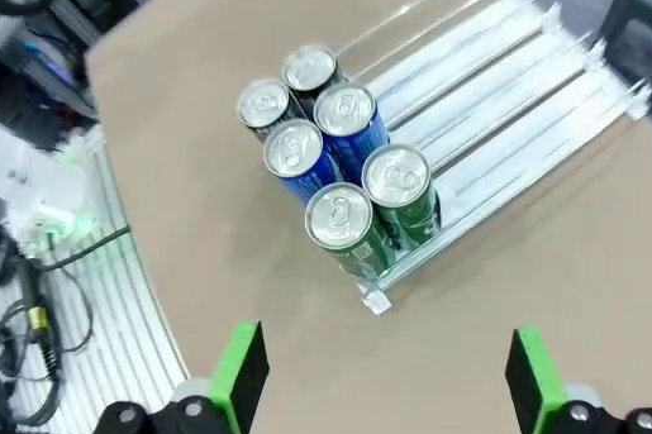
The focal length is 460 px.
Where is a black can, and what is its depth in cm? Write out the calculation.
Location: (310, 70)
Endpoints: (293, 92), (337, 63)
Size in pixels = sqrt((337 - 293)^2 + (92 - 63)^2) = 53 px
Actual size: about 4.9 cm
Depth = focal length * actual size / size in pixels = 460 * 4.9 / 53 = 42.5 cm
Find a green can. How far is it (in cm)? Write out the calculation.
Location: (398, 184)
Endpoints: (377, 209), (430, 179)
Size in pixels = sqrt((430 - 377)^2 + (209 - 179)^2) = 61 px
Actual size: about 4.5 cm
Depth = focal length * actual size / size in pixels = 460 * 4.5 / 61 = 33.9 cm
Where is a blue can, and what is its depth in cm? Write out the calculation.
Location: (296, 153)
Endpoints: (276, 175), (323, 143)
Size in pixels = sqrt((323 - 276)^2 + (175 - 143)^2) = 57 px
Actual size: about 4.6 cm
Depth = focal length * actual size / size in pixels = 460 * 4.6 / 57 = 37.1 cm
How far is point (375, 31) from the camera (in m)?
0.566
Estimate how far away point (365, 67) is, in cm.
54.8
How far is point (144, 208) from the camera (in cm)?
54.9
